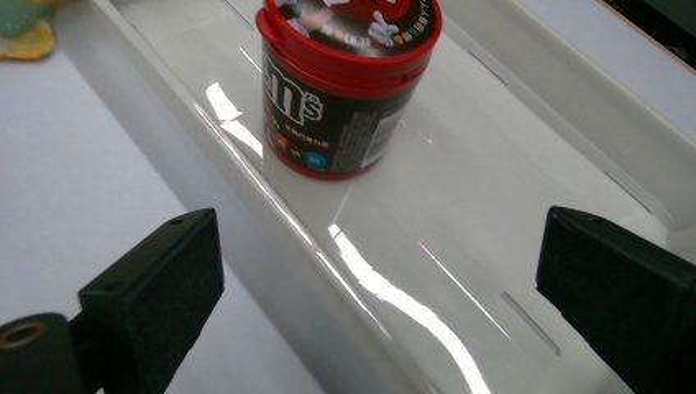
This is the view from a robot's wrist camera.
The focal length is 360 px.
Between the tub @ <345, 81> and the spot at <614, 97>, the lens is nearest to the tub @ <345, 81>.
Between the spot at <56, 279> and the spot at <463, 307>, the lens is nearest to the spot at <56, 279>.
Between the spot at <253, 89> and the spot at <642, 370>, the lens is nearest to the spot at <642, 370>.
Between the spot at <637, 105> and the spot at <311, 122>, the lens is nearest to the spot at <311, 122>.
